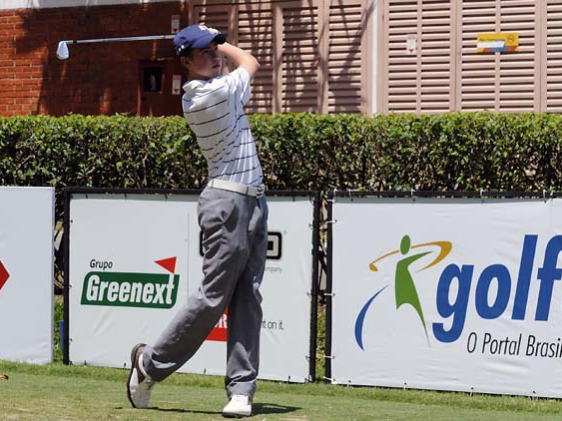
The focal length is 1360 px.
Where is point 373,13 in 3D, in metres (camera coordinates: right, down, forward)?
(1.16, -2.46, 16.97)

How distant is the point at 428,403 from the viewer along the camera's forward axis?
8813mm

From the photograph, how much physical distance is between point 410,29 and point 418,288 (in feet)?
26.5

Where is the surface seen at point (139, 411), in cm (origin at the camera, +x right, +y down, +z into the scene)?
(-73, 104, 701)

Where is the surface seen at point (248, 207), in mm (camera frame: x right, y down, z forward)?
(-169, -18, 6969)

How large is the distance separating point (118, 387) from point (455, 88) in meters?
8.67

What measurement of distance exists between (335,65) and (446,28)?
153 cm

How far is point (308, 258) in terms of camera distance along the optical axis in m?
9.48

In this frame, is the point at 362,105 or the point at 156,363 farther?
the point at 362,105

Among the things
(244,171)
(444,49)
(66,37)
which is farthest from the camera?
(66,37)

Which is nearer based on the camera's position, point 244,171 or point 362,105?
point 244,171

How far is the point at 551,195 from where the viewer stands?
349 inches

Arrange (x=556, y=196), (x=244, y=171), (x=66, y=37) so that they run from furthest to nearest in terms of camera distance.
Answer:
(x=66, y=37), (x=556, y=196), (x=244, y=171)

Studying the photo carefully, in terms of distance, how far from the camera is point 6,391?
26.7 ft

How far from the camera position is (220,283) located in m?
6.95

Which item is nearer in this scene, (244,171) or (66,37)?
(244,171)

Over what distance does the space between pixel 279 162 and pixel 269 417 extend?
5.44 m

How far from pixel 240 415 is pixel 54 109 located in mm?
13442

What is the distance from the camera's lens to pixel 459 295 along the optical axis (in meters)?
9.08

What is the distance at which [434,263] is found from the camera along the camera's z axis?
9141 millimetres

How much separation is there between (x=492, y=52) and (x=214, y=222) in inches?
396

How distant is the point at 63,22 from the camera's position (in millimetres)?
19639

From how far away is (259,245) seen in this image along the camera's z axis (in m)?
7.08
